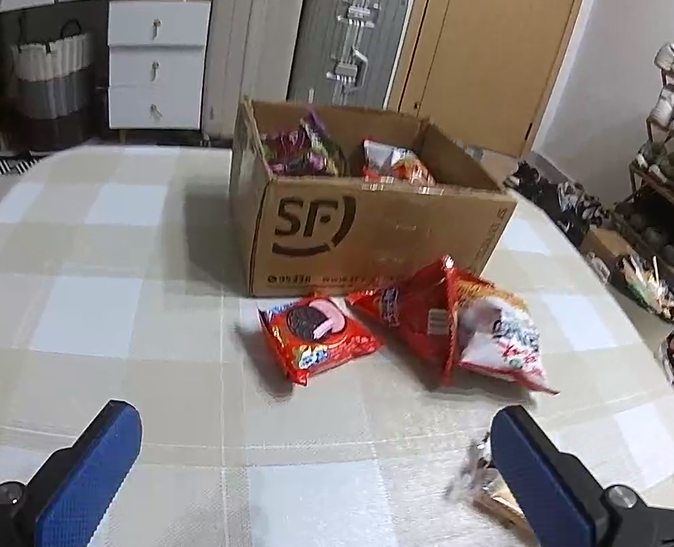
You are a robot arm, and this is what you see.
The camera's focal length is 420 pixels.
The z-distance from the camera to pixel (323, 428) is 28 centimetres.
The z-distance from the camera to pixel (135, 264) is 38 centimetres.
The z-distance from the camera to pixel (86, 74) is 153 centimetres.
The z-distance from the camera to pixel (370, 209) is 32 centimetres.
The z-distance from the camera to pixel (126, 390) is 27 centimetres.
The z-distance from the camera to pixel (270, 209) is 30 centimetres.
